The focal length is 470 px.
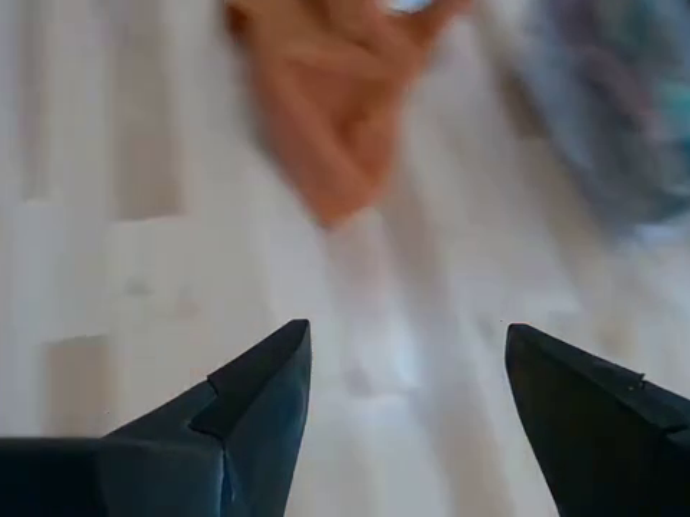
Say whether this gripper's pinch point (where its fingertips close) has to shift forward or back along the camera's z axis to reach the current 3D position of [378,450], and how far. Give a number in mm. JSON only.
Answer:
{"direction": "forward", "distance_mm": 175}

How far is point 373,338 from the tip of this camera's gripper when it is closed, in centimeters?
20.4

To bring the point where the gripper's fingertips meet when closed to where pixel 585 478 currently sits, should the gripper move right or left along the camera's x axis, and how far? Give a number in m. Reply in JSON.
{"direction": "right", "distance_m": 0.023}

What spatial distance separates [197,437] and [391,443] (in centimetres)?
25.0

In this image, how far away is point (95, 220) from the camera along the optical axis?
1.047 ft

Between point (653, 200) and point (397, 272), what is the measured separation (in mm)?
181

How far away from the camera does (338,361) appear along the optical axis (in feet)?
0.99

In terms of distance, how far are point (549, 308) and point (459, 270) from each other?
71 millimetres

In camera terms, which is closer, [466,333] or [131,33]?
[466,333]

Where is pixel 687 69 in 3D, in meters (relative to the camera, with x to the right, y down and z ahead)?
(0.216, -0.119, 0.279)

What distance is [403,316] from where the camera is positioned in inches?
12.48

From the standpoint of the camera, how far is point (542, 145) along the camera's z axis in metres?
0.39

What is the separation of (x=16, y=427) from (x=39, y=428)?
0.039 feet

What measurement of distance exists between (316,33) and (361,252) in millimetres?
147

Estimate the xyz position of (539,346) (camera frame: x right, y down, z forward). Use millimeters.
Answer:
(38, 17, 88)

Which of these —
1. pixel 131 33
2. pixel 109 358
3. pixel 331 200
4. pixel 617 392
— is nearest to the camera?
pixel 617 392

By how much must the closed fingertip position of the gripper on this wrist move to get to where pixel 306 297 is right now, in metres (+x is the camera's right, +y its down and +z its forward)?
(-0.041, 0.008, 0.207)

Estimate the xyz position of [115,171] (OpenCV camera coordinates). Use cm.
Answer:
(-16.0, -6.1, 33.4)

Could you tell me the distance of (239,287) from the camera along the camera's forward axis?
0.31 metres

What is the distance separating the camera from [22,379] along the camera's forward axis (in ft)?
0.91

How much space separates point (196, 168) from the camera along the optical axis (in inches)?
13.45

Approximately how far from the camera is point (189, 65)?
375mm

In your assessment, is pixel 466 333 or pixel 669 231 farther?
pixel 669 231

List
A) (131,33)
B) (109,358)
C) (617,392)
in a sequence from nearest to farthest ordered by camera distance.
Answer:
(617,392)
(109,358)
(131,33)

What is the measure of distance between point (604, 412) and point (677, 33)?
0.32 m

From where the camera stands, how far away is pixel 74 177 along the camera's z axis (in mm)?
329
